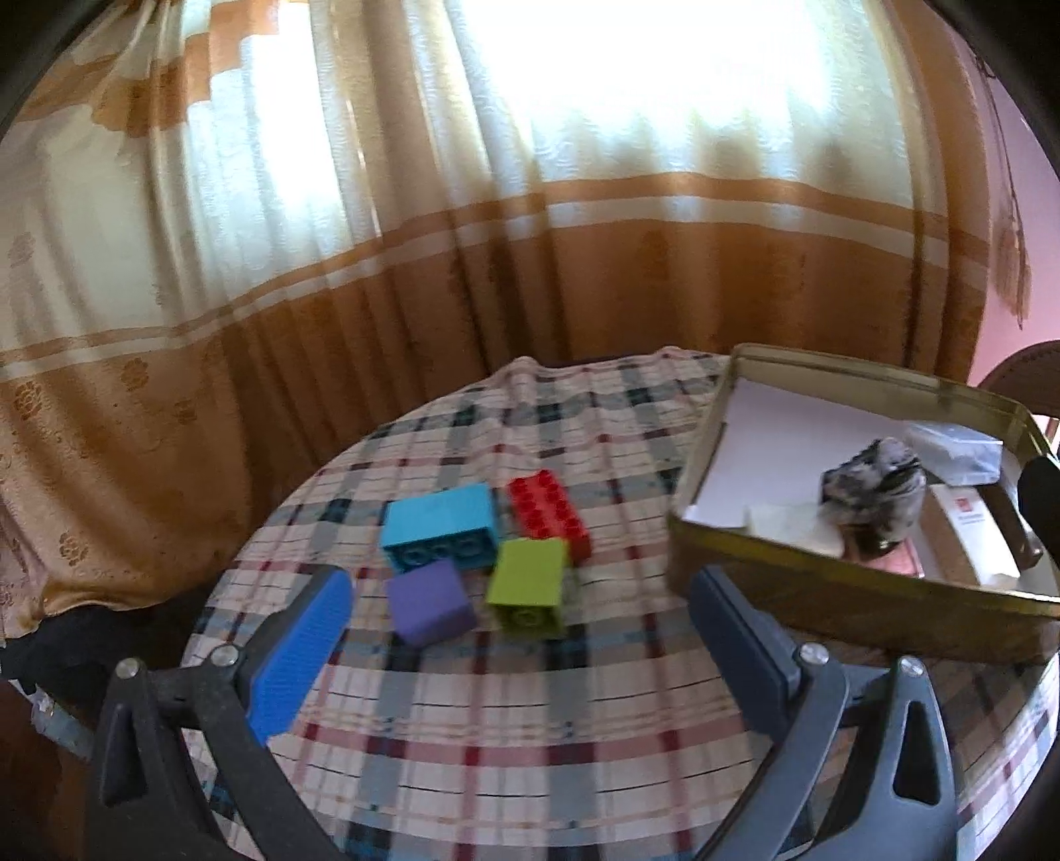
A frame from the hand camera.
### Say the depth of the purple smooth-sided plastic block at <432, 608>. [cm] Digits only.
18.5

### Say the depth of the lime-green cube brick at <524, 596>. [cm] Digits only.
16.9

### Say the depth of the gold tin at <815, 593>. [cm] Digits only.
12.8

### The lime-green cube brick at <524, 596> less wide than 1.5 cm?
Nope.

